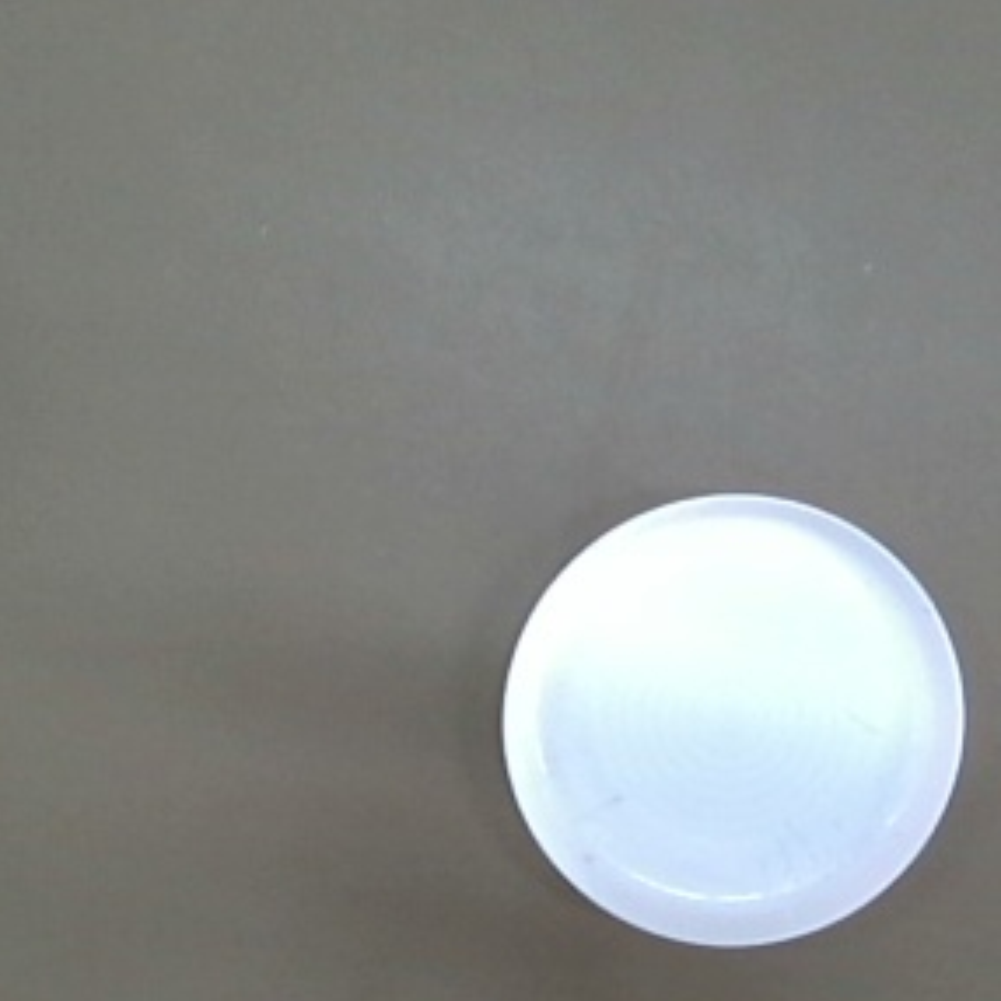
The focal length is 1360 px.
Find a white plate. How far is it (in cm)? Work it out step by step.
Pixel: (733, 701)
Endpoints: (573, 881), (894, 559)
Apparent size = √((894 − 573)² + (881 − 559)²) = 455 px
Physical size ≈ 18.7 cm
Depth = focal length × physical size / apparent size = 1360 × 18.7 / 455 = 55.9 cm
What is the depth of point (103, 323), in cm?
54.8
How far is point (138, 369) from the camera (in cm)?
55.0
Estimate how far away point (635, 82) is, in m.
0.527
